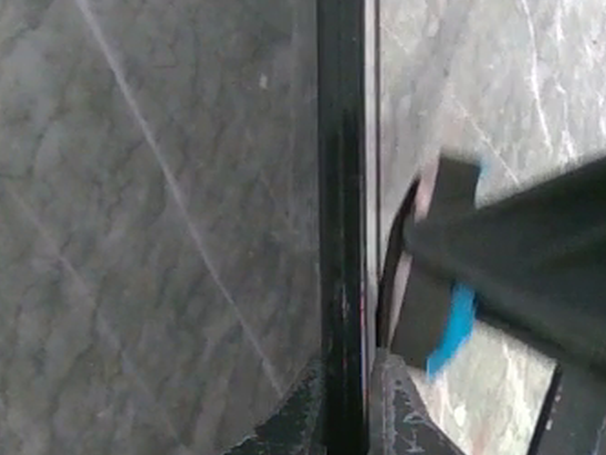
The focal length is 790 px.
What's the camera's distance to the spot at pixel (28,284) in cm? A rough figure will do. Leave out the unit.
21
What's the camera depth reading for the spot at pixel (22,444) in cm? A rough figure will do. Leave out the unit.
21
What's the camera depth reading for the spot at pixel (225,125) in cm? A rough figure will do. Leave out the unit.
26
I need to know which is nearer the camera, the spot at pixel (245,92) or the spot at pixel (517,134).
spot at pixel (245,92)
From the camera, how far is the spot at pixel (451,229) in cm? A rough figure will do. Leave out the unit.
24
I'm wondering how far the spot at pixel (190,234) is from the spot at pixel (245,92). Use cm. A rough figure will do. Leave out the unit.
5
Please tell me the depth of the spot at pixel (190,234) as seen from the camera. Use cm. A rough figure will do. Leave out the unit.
25
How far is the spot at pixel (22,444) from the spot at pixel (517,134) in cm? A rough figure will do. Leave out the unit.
27
